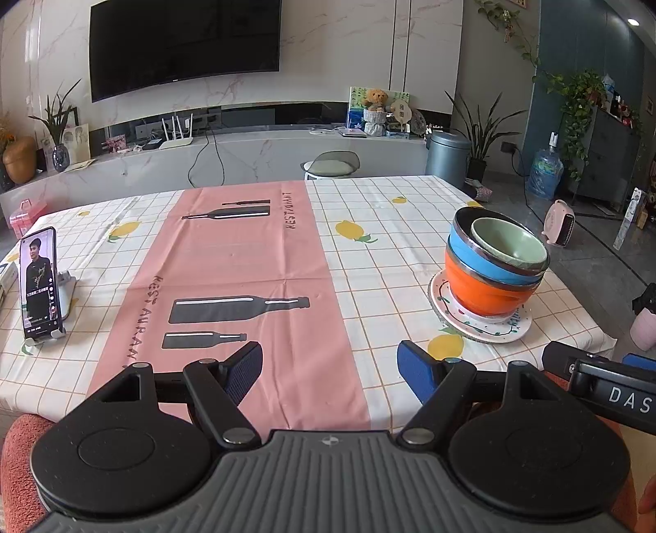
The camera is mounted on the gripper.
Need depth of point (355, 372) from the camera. Approx. 29.3 cm
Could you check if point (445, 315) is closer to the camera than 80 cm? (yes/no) Yes
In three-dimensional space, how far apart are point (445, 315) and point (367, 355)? Approx. 10.3 cm
